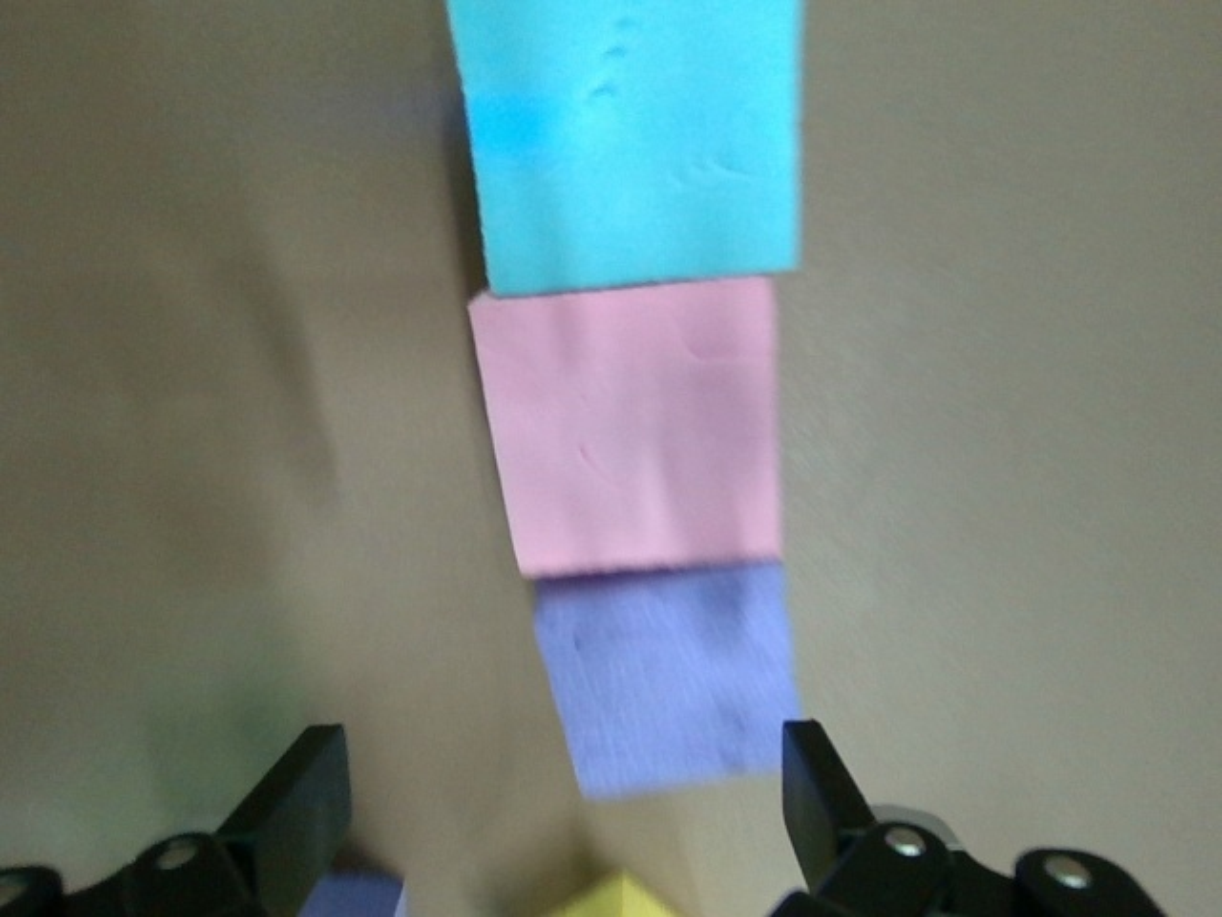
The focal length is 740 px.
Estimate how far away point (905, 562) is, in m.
0.23
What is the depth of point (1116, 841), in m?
0.28
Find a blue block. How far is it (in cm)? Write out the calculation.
Pixel: (634, 123)
Edges: (474, 148), (797, 148)
Apparent size = 797 - 474 = 323 px
True size: about 5.9 cm
Distance = focal length * true size / apparent size = 740 * 5.9 / 323 = 13.5 cm
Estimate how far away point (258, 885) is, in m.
0.11
